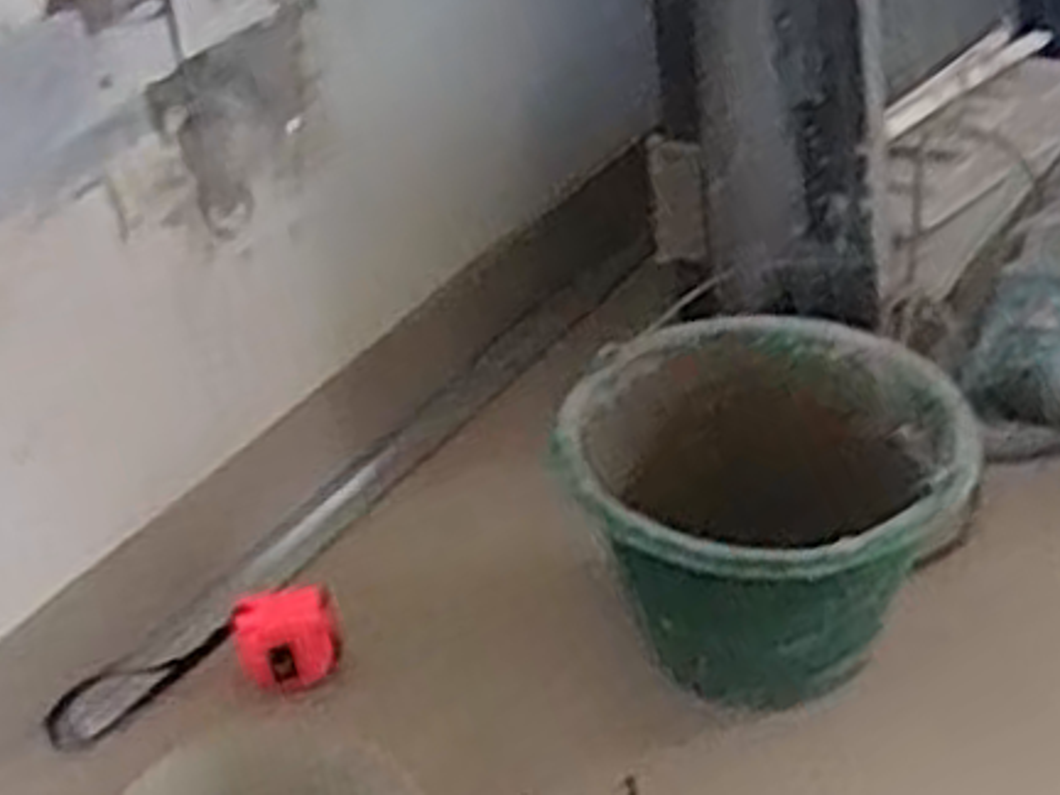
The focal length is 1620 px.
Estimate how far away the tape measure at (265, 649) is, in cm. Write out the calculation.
Edge pixels: (44, 721), (342, 642)
True size ≈ 21.3 cm
Size in pixels = √((342 − 44)² + (721 − 642)²) = 308 px
Depth = focal length × true size / size in pixels = 1620 × 21.3 / 308 = 112.0 cm
